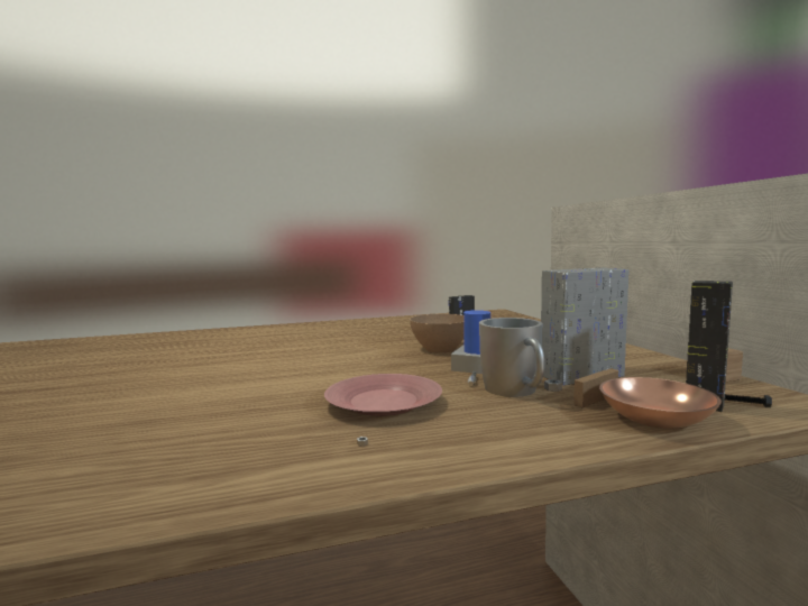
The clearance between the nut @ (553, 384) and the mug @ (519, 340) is 0.4 inches.
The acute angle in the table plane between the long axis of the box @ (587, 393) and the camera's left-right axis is 36 degrees.
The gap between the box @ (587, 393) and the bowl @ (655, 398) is 0.4 inches.
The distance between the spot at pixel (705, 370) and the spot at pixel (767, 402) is 3.1 inches.
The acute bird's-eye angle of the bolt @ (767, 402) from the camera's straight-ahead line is 65 degrees.
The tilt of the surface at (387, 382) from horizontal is 23 degrees.
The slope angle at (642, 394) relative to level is 45 degrees.
